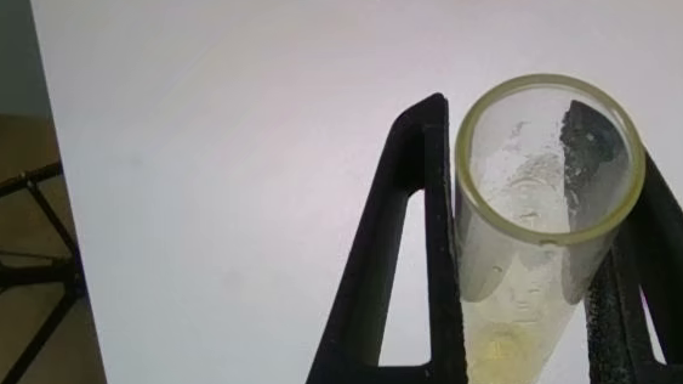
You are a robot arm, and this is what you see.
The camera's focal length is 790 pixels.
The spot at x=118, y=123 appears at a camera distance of 20 inches.
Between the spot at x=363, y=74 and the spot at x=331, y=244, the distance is 4 inches.
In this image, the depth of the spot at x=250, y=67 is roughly 18 inches.
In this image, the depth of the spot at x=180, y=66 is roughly 19 inches.
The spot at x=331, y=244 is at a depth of 16 inches.
